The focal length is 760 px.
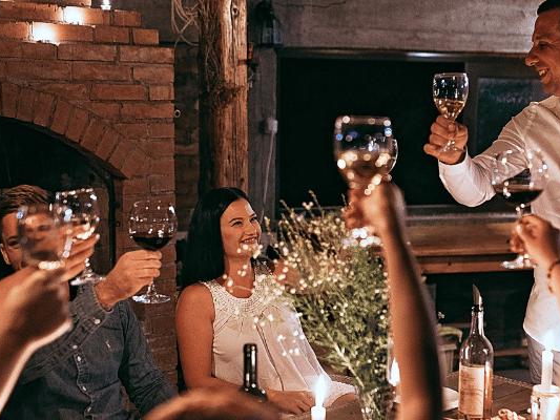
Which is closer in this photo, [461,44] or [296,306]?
[296,306]

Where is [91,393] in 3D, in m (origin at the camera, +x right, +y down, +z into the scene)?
(-0.53, 0.52, 2.21)

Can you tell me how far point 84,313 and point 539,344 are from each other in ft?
4.81

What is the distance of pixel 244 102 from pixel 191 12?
80cm

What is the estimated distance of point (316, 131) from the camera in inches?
185

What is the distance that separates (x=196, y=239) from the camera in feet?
8.64

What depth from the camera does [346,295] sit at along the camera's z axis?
163cm

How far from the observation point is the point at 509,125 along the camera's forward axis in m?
2.64

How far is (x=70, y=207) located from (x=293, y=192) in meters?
3.32

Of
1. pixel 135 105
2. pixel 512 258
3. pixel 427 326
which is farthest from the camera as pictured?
pixel 512 258

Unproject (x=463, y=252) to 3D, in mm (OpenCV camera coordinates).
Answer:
(1054, 244, 4276)

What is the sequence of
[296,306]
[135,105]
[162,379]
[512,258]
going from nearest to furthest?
[296,306] < [162,379] < [135,105] < [512,258]

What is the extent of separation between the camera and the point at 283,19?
175 inches

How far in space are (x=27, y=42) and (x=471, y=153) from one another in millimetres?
2860

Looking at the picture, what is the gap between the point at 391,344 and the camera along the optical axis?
61.4 inches

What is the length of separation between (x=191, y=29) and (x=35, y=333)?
346 centimetres

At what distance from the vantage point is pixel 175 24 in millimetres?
4272

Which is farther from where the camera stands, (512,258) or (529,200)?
(512,258)

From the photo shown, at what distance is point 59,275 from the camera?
1135 millimetres

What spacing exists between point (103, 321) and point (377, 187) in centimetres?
124

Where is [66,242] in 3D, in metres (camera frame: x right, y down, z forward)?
(-0.39, 0.06, 1.42)

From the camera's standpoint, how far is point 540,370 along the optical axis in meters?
2.53
